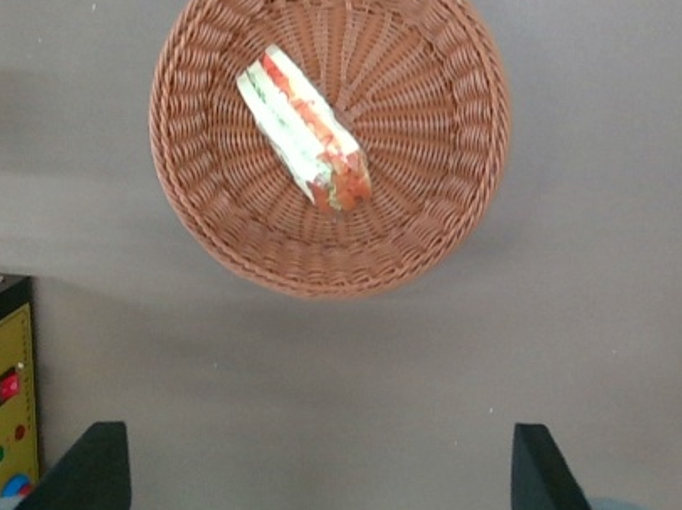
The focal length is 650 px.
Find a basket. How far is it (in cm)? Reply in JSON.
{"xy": [397, 49], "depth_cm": 56.2}
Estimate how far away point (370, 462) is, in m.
0.66
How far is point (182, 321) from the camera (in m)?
0.62
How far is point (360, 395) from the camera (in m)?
0.64
